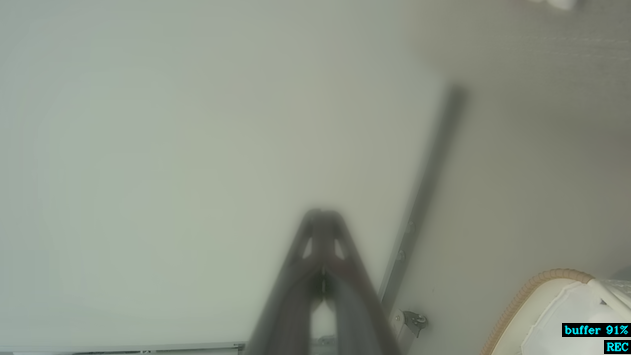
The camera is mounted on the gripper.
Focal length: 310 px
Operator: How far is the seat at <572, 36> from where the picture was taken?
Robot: The camera is 16.2 cm from the seat at <572, 36>.
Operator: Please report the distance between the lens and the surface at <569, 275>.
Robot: I'd say 31.4 cm.
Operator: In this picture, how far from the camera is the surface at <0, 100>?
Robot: The surface at <0, 100> sits about 53.5 cm away.
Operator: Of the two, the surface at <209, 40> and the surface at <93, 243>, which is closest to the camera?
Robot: The surface at <209, 40> is closer to the camera.
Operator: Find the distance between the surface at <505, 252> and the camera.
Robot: Looks like 57.7 cm.
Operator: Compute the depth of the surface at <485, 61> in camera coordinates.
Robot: Maybe 24.8 cm.
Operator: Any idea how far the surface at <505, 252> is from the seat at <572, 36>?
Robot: Looks like 51.7 cm.
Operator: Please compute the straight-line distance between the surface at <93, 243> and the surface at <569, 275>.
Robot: Roughly 85.4 cm in a straight line.
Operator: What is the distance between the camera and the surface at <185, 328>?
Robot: Close to 84.4 cm.
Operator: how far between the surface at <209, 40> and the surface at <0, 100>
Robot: About 39.0 cm, straight-line.
